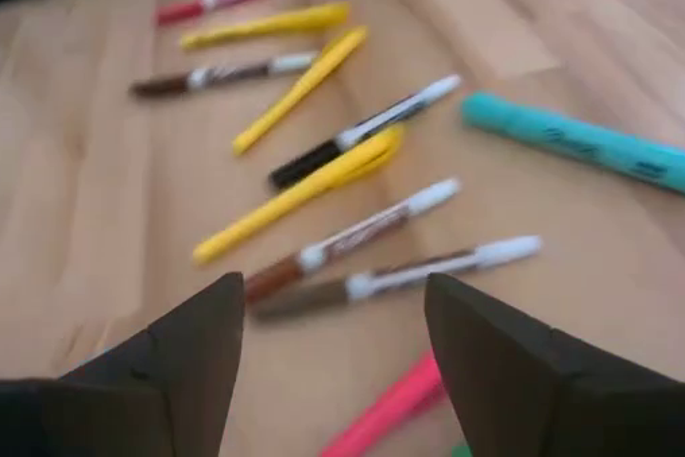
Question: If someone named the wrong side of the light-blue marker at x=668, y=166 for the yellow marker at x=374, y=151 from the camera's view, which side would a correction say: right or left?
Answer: left

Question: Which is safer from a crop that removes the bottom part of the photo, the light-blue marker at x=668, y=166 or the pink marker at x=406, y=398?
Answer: the light-blue marker

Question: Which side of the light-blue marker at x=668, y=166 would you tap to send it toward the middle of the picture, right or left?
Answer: right

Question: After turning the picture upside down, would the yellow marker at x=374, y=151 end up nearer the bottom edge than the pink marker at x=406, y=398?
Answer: yes

